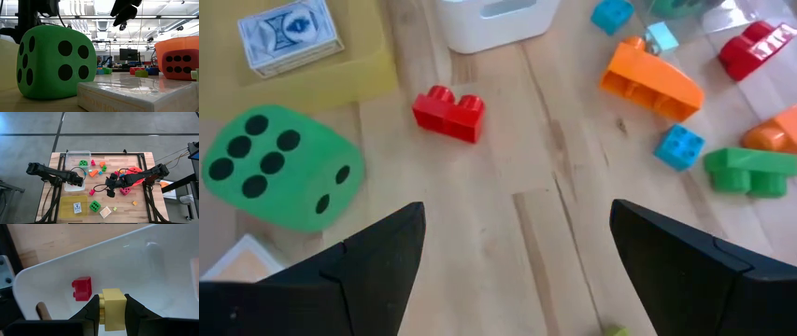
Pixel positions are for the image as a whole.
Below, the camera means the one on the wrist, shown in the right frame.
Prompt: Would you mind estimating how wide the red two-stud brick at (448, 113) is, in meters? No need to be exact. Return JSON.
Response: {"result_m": 0.04}

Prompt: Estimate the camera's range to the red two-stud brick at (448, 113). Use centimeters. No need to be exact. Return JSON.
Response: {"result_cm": 28}

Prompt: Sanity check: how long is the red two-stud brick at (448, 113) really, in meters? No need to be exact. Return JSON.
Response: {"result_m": 0.06}

